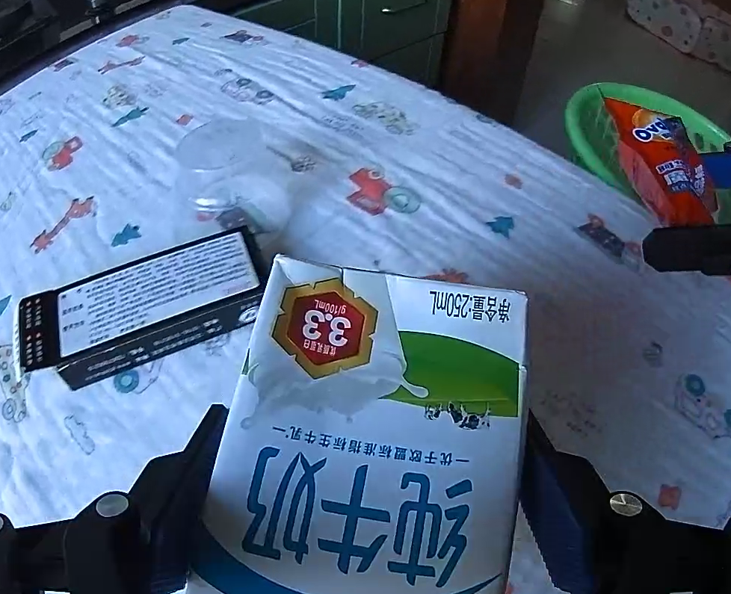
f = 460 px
Question: Tell me how far into the scene pixel (656, 38) sits, measured from the camera.
Answer: approx. 268.9 cm

Question: Checking: how far is pixel (699, 96) from my camera right now?
Answer: approx. 214.2 cm

Question: How far away does pixel (523, 161) sit from the point where this was shot?
Answer: approx. 28.5 cm

Question: Order pixel (277, 17) and pixel (220, 589) by distance to the camera: which is closest?
Answer: pixel (220, 589)

